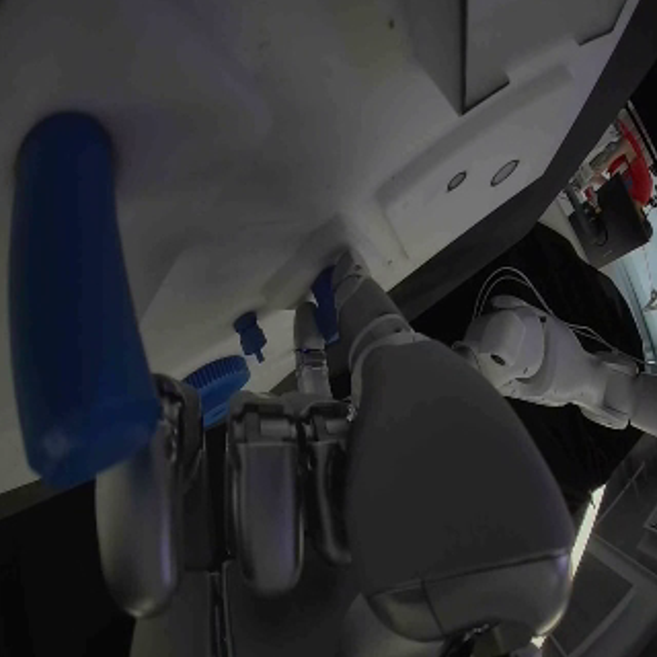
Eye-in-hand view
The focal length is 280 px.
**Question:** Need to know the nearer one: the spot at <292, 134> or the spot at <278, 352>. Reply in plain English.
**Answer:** Closer: the spot at <292, 134>

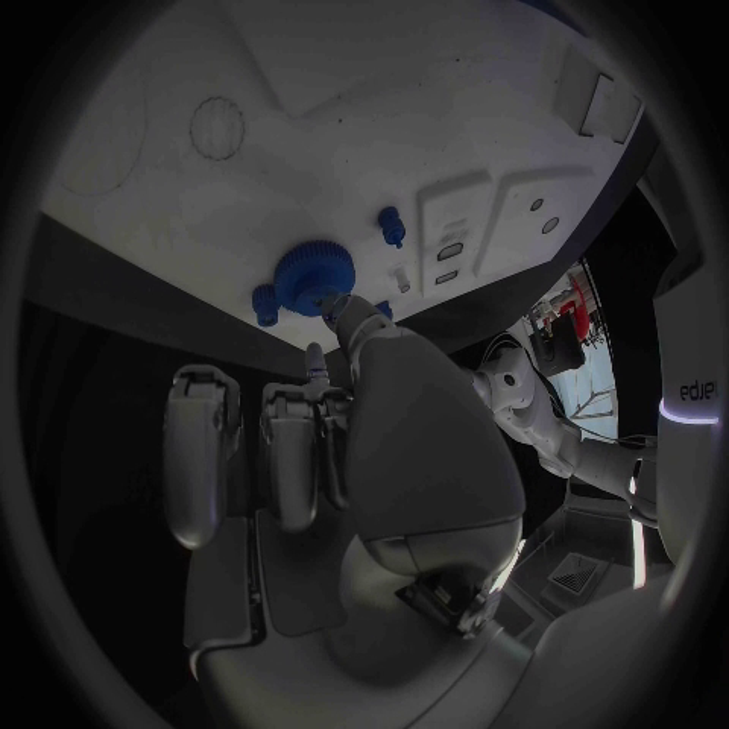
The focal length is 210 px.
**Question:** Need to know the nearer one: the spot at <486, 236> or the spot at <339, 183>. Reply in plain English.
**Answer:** Closer: the spot at <339, 183>

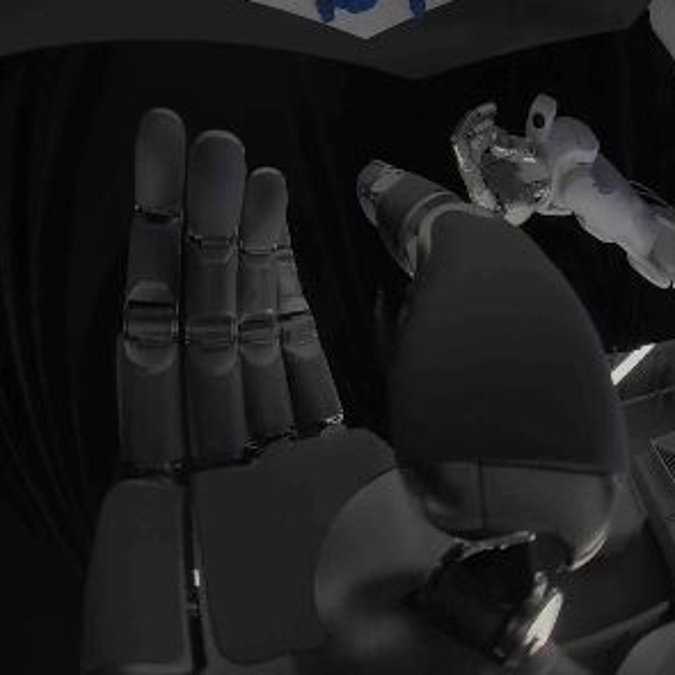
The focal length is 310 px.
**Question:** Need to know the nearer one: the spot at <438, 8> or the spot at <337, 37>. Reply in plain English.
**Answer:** Closer: the spot at <438, 8>

